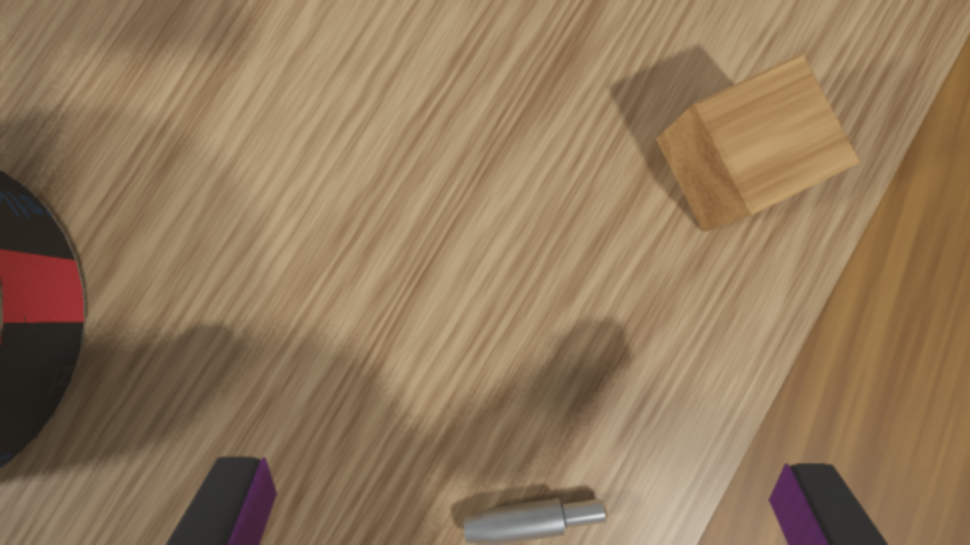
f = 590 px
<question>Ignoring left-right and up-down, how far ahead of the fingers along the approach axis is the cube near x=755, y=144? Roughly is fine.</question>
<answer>6 cm</answer>
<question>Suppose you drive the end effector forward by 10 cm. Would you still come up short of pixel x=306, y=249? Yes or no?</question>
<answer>No</answer>
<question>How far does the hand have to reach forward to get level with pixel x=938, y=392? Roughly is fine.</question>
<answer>5 cm</answer>
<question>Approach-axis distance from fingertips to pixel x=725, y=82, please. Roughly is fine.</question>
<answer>9 cm</answer>
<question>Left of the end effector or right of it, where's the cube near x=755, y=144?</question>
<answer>Right</answer>
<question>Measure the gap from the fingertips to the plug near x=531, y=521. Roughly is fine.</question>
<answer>4 cm</answer>
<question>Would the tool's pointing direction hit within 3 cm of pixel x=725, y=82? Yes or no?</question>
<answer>No</answer>
